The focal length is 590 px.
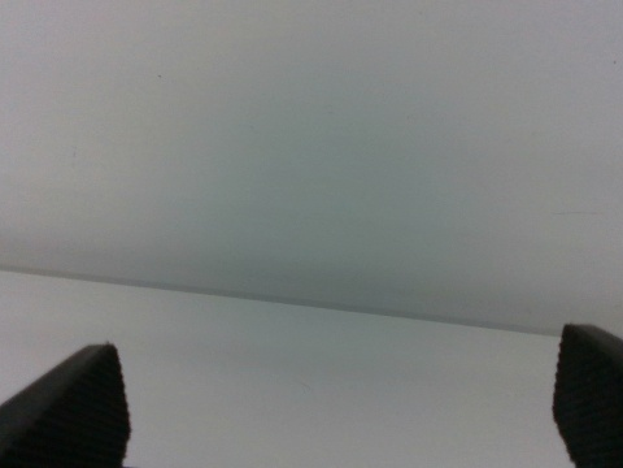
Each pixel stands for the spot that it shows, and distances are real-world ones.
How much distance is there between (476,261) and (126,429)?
1.865 feet

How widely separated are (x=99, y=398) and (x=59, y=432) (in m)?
0.013

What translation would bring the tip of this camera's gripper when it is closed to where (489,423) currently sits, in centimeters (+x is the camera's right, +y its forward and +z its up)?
(13.6, 35.3, -11.9)

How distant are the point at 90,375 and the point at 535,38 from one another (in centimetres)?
56.4

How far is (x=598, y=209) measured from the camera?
0.624 m

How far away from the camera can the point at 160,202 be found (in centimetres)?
62.2

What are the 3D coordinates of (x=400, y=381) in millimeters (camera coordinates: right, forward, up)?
(77, 509, -128)

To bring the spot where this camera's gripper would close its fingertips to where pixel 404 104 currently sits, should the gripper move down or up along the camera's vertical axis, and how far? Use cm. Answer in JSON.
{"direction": "up", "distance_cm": 16.1}

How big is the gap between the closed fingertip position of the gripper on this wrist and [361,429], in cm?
34.1

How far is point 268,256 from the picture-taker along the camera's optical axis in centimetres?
64.5

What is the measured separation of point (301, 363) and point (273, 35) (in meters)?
0.308

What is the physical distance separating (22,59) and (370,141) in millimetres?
348

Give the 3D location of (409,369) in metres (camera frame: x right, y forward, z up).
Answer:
(0.089, 0.531, -0.123)

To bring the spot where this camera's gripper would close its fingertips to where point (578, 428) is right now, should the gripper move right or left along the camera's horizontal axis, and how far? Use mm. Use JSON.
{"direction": "right", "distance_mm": 43}

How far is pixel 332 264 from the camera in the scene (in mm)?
648

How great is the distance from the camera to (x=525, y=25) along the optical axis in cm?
55.8

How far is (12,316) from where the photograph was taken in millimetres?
522

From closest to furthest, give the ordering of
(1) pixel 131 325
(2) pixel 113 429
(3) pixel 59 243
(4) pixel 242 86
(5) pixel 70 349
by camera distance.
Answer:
(2) pixel 113 429, (5) pixel 70 349, (1) pixel 131 325, (4) pixel 242 86, (3) pixel 59 243

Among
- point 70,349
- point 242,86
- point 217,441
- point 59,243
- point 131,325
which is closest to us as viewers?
point 217,441

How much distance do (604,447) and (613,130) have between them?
57.0 centimetres

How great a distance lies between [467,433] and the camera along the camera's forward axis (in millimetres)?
454

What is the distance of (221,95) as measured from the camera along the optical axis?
583mm

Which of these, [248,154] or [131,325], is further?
[248,154]

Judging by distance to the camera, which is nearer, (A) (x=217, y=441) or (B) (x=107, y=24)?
(A) (x=217, y=441)

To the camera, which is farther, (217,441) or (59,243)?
(59,243)

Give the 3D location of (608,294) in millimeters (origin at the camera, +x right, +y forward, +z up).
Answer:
(332, 658, -68)

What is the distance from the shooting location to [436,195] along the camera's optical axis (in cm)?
61.8
